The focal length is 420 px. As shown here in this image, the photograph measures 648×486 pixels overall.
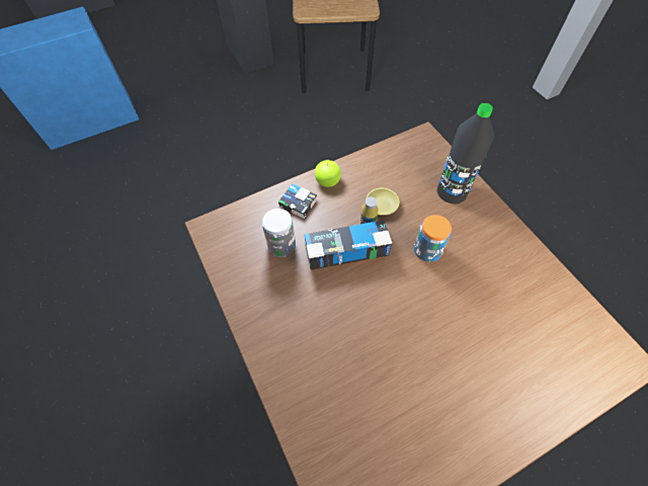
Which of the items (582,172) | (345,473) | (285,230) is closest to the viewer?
(345,473)

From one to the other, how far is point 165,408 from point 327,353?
931mm

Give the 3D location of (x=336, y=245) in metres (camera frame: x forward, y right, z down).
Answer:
(1.055, 0.032, 0.006)

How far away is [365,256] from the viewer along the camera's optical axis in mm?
1091

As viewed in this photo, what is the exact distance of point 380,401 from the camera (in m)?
0.925

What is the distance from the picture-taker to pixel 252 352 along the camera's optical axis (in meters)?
0.985

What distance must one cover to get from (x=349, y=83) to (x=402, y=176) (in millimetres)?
1488

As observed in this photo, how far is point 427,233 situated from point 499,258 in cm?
24.4

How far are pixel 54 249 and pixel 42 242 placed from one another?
0.081 m

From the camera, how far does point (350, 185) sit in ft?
4.062

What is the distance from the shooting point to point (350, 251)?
105.2 cm

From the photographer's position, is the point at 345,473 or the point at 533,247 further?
the point at 533,247

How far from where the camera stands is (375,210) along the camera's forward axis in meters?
1.084

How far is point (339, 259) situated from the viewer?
107.7 cm

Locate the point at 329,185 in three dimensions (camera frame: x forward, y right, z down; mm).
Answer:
(1205, 16, -165)

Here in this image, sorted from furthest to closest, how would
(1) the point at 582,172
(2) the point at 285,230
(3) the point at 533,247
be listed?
1. (1) the point at 582,172
2. (3) the point at 533,247
3. (2) the point at 285,230

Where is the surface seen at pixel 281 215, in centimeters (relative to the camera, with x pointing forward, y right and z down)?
(103.6, -10.4, -6.9)

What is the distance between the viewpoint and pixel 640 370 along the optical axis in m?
0.952

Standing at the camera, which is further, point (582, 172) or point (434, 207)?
point (582, 172)

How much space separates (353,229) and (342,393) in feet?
1.316

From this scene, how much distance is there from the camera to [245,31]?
236.8 cm

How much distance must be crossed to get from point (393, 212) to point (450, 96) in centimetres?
160.3
